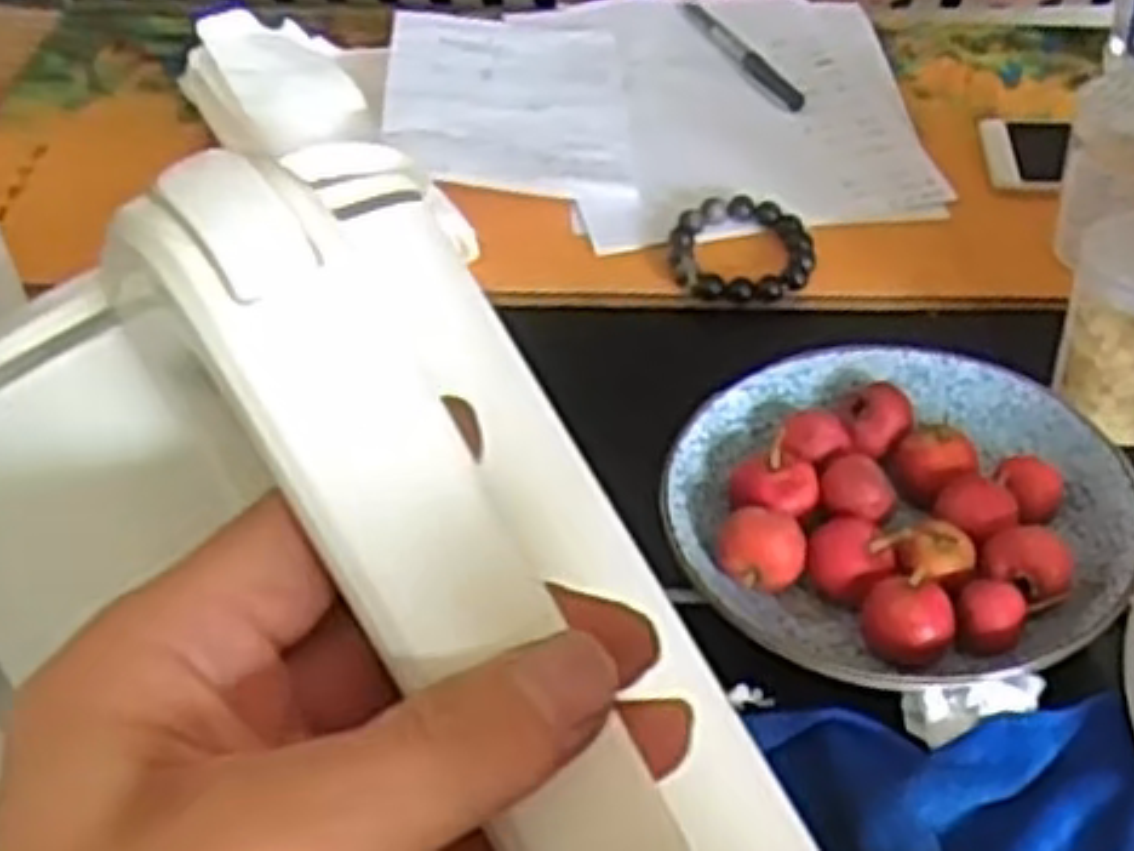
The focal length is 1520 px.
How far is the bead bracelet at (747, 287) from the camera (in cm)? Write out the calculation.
Edge pixels: (667, 251), (816, 252)
True size ≈ 7.2 cm
Apparent size = sqrt((816 - 667)^2 + (252 - 251)^2) = 149 px
Depth = focal length * true size / apparent size = 1520 * 7.2 / 149 = 73.4 cm
